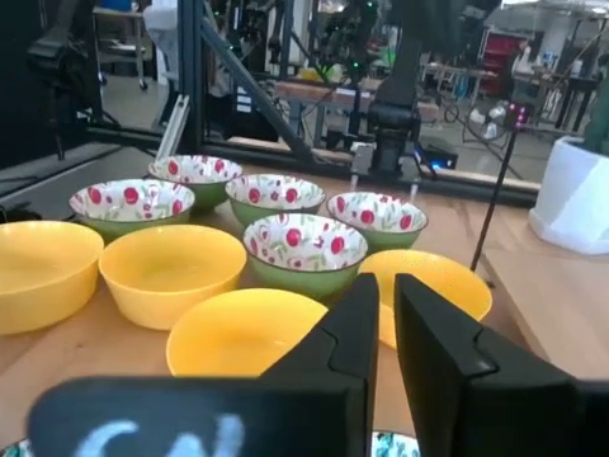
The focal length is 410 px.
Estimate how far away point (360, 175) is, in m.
0.721
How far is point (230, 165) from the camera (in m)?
0.583
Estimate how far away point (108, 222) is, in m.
0.397
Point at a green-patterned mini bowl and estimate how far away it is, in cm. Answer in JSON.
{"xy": [128, 205], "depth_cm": 47.3}
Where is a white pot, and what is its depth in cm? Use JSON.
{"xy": [593, 184], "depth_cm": 54.7}
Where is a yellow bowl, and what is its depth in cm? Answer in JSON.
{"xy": [15, 277], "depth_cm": 36.3}
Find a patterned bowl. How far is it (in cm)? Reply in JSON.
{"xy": [267, 196], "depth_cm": 54.4}
